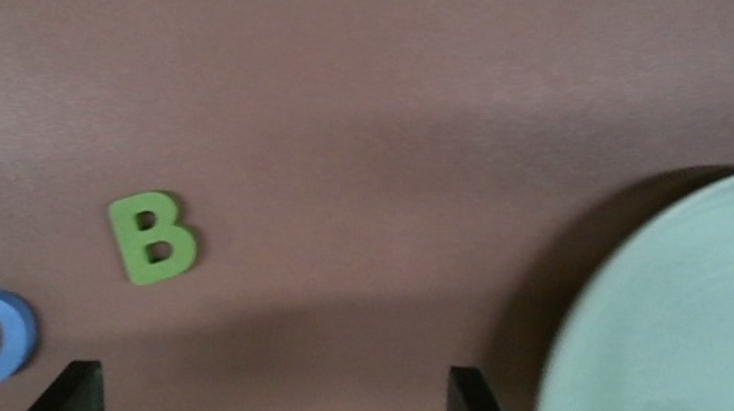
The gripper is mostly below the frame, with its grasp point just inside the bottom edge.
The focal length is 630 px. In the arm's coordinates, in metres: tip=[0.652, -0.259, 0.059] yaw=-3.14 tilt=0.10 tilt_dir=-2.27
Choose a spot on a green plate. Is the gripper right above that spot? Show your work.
Green plate: pixel (694, 334)
Where the gripper would land: (275, 332)
Error right in the image ≈ 0.158 m
Error up in the image ≈ -0.005 m
Image right, in the arm's axes = (cos(yaw), sin(yaw)) = (cos(-3.14), sin(-3.14)) = (-1.000, -0.002)
Image up, in the arm's axes = (-sin(yaw), cos(yaw)) = (0.002, -1.000)
Move = error right × image right + error up × image up = 0.158 × (-1.000, -0.002) + (-0.005) × (0.002, -1.000) = (-0.158, 0.005) m
New position = tip + move = (0.652, -0.259) + (-0.158, 0.005) = (0.494, -0.254) m
Length of the move = √((-0.158)² + 0.005²) = 0.158 m
Lined up (within 0.02 m)? 0.158 ≥ 0.02, so no
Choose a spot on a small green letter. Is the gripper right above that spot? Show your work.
Small green letter: pixel (142, 220)
Where the gripper would land: (275, 332)
Error right in the image ≈ -0.046 m
Error up in the image ≈ 0.043 m
Image right, in the arm's axes = (cos(yaw), sin(yaw)) = (cos(-3.14), sin(-3.14)) = (-1.000, -0.002)
Image up, in the arm's axes = (-sin(yaw), cos(yaw)) = (0.002, -1.000)
Move = error right × image right + error up × image up = -0.046 × (-1.000, -0.002) + 0.043 × (0.002, -1.000) = (0.046, -0.043) m
New position = tip + move = (0.652, -0.259) + (0.046, -0.043) = (0.698, -0.302) m
Length of the move = √(0.046² + (-0.043)²) = 0.063 m
Lined up (within 0.02 m)? 0.063 ≥ 0.02, so no
